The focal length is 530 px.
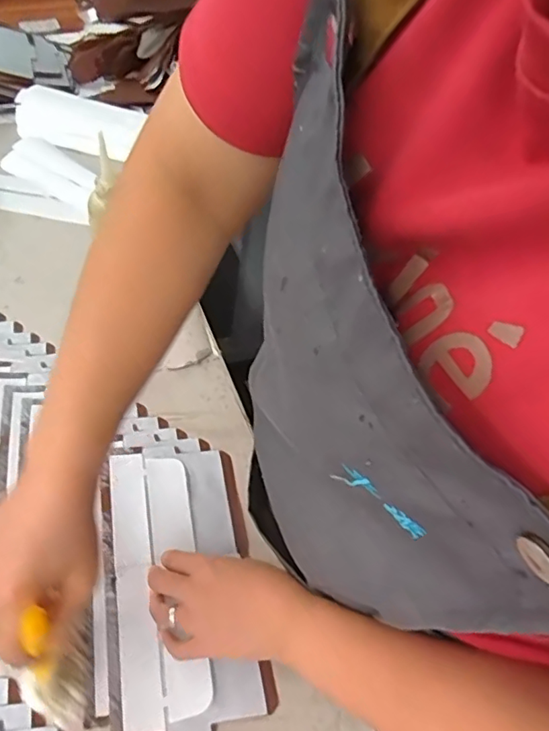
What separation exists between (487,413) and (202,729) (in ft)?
1.158

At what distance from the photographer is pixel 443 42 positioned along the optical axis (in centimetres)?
17.4

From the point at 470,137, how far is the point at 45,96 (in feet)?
2.934

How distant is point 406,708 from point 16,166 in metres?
0.827

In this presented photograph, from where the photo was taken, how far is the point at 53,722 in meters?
0.355

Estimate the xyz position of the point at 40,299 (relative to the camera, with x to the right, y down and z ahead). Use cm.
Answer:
(-28.9, -7.9, 62.6)

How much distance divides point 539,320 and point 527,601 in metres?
0.079

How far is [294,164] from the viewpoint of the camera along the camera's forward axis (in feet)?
0.702

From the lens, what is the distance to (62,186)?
756 mm

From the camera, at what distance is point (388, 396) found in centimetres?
15.9

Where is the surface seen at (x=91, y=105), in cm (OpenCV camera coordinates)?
(-30.0, -41.5, 86.1)

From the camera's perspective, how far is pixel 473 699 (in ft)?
0.840

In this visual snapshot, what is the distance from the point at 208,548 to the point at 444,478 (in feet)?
1.126

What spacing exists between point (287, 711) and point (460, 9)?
0.422m

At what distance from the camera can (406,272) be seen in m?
0.183

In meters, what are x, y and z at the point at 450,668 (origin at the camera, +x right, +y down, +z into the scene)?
(0.086, 0.153, 0.271)

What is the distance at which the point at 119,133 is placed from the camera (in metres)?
0.823

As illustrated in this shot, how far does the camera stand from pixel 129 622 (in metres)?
0.404
